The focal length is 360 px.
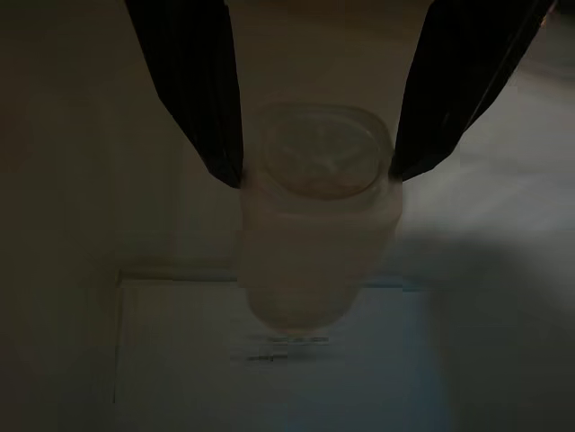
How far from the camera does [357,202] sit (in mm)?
109

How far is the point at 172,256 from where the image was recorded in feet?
1.040

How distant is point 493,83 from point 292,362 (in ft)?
1.093

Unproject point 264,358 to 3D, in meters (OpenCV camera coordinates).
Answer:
(-0.022, 0.134, 0.347)

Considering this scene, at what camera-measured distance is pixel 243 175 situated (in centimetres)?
10.3

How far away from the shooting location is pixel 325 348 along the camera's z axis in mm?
371

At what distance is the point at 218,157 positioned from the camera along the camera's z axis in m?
0.086

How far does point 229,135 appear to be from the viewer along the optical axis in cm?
8.5

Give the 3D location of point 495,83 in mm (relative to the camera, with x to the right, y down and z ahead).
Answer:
(40, -27, 69)

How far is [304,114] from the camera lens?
0.111 m

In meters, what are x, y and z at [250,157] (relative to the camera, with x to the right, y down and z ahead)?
(-0.011, -0.019, 0.104)

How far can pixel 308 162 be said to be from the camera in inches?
4.16

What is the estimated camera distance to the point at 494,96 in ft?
0.234
